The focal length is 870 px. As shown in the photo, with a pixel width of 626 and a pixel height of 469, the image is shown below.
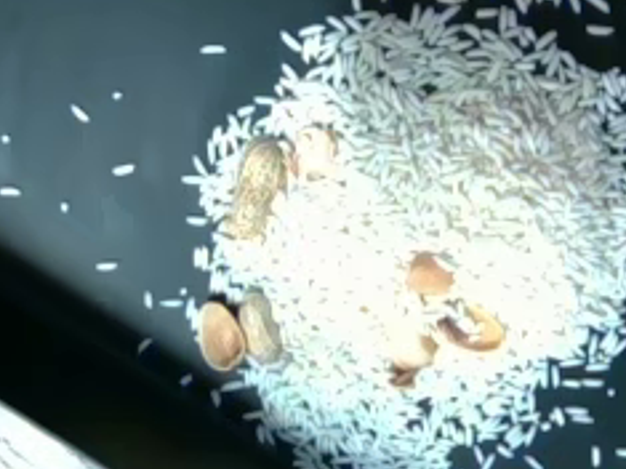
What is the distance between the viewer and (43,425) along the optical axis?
212 millimetres

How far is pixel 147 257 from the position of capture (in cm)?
24.3

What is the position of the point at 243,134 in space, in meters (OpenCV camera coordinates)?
(-0.019, -0.027, 0.234)

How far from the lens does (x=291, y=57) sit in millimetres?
230

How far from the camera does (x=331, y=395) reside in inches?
9.77

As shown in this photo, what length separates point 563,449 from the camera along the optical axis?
25.1 cm

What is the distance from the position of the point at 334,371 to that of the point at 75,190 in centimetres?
8.8

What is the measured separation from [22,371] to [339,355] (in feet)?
0.280

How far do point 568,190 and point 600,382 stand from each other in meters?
0.057

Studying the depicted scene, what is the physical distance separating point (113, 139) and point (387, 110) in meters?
0.075

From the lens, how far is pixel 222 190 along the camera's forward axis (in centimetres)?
23.7

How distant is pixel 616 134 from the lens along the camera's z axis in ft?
0.757

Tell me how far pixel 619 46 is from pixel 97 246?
0.151 metres

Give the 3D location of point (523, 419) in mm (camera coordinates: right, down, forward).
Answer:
(60, 53, 249)

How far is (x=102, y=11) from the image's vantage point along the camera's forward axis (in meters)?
0.230

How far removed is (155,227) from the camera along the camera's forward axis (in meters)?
0.241

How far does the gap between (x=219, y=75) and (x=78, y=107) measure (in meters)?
0.040

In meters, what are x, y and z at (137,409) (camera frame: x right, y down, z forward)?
(-0.049, 0.049, 0.242)

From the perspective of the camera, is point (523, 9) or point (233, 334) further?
point (233, 334)
